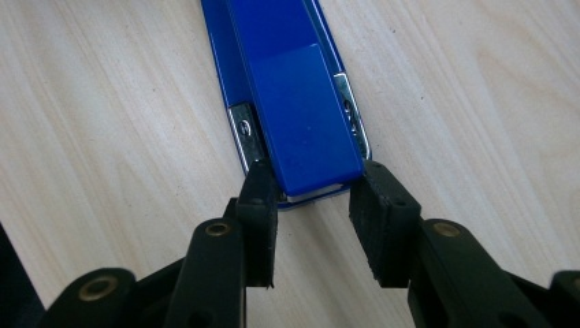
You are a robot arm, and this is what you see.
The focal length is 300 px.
> how far away is the spot at pixel (x=70, y=55) from the camera in this shot
I need it in centimeters. A rough figure will do. Return JSON.
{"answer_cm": 15}
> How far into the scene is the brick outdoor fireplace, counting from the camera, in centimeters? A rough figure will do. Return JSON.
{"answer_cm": null}
> Depth estimate for the spot at pixel (x=208, y=107), please. I need it in centimeters. A rough figure will do. Return JSON.
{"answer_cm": 14}
